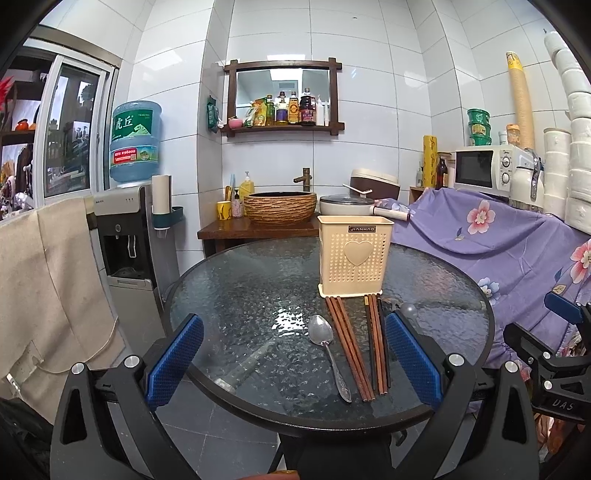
Q: ok so the metal spoon at <328, 355> and the woven basin at <279, 207>, which one is further away from the camera in this shot
A: the woven basin
Q: What is the distance between the metal spoon at <328, 355> and the pot at <345, 205>, measured point to point?
A: about 81.3 centimetres
Q: What depth does the camera see the pot at <345, 205> at?
A: about 100.3 centimetres
